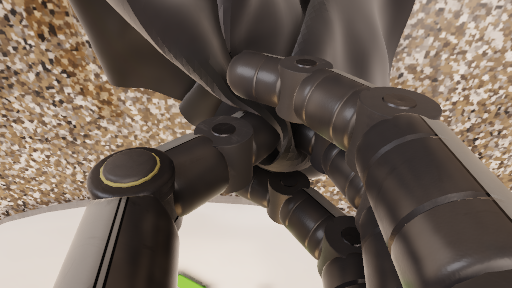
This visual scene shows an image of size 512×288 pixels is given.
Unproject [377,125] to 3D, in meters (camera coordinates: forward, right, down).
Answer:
(0.082, 0.033, -0.005)

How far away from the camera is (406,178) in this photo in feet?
0.209

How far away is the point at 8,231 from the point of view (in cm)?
36.0

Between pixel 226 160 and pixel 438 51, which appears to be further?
pixel 438 51

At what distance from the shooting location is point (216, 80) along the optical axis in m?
0.136

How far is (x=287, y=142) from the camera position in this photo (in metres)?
0.137

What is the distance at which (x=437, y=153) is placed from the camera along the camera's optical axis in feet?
0.214

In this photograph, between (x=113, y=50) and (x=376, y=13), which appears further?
(x=113, y=50)

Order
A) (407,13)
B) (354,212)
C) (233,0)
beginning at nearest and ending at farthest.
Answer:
(233,0), (407,13), (354,212)

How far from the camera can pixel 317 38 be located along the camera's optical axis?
164 mm

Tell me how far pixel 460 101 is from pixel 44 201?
458mm

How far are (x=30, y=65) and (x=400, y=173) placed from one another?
1.019ft

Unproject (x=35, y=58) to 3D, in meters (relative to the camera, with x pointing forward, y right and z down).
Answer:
(0.259, -0.190, -0.074)

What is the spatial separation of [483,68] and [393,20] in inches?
3.80

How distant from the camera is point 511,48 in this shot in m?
0.247

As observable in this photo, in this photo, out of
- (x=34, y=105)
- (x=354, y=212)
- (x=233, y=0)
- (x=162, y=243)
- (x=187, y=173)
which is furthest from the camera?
(x=354, y=212)

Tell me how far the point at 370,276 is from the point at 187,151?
0.242 feet

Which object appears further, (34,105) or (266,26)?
(34,105)

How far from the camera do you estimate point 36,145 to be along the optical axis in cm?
31.0

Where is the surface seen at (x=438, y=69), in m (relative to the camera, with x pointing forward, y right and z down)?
(0.258, 0.157, -0.064)

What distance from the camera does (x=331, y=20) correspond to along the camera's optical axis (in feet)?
0.560

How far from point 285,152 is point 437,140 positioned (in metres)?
0.074

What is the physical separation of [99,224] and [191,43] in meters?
0.086
